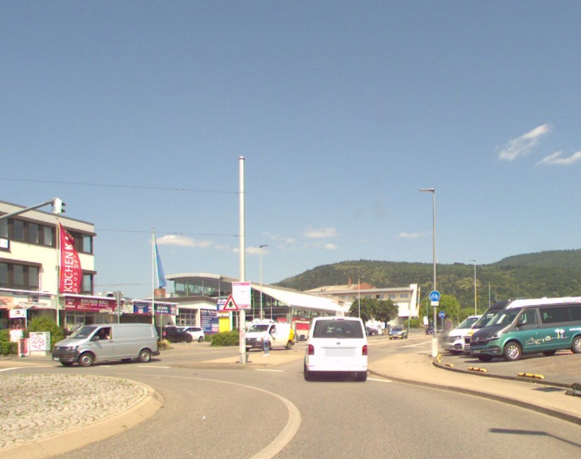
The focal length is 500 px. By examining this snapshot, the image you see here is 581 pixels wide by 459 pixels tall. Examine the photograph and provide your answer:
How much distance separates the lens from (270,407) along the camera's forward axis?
9034 millimetres

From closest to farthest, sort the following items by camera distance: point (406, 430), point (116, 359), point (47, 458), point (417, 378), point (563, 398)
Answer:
point (47, 458), point (406, 430), point (563, 398), point (417, 378), point (116, 359)

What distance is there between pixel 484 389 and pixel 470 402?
1.60 m

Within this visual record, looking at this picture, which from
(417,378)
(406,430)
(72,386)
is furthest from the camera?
(417,378)

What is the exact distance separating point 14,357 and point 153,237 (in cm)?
1104

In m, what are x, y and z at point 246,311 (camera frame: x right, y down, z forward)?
(-1.97, 3.76, 23.16)

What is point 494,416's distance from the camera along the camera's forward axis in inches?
311

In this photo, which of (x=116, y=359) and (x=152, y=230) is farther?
(x=152, y=230)

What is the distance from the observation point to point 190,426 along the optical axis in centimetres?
725

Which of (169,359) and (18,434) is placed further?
(169,359)

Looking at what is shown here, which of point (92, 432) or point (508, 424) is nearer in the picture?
point (92, 432)

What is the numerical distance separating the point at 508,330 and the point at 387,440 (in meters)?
12.1

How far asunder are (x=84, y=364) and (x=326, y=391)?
16875 millimetres

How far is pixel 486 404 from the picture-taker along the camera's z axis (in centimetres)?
943

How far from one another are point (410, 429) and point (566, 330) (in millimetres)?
13155

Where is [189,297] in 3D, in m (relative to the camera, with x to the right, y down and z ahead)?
(-11.37, 7.86, 58.84)

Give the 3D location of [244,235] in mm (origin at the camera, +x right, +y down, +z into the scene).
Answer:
(-2036, 361, 23915)

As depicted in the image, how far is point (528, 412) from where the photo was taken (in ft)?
27.5

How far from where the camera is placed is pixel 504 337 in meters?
16.6

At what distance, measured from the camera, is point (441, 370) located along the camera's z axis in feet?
53.3

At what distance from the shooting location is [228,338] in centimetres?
4061

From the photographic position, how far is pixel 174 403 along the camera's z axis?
31.1 feet

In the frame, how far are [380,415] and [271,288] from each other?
71.8 metres
